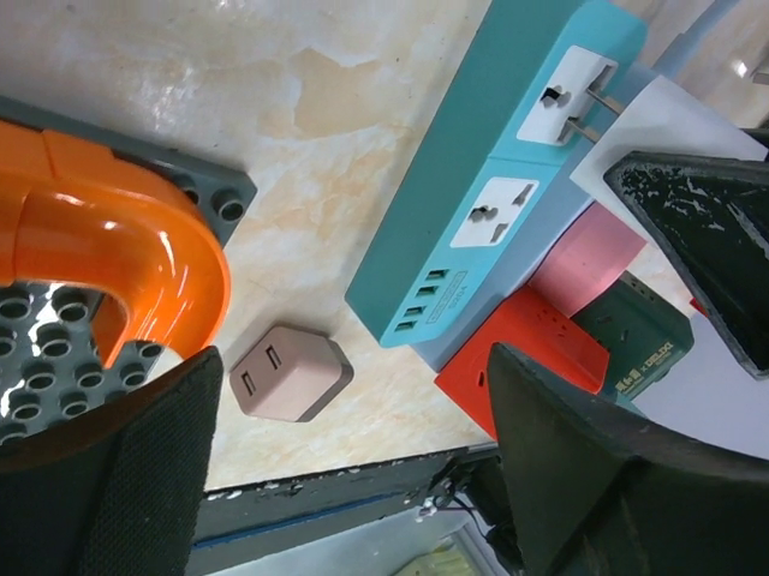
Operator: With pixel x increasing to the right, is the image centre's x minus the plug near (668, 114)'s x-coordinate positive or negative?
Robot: negative
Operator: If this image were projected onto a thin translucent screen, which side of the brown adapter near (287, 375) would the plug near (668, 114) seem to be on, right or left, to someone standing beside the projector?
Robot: right
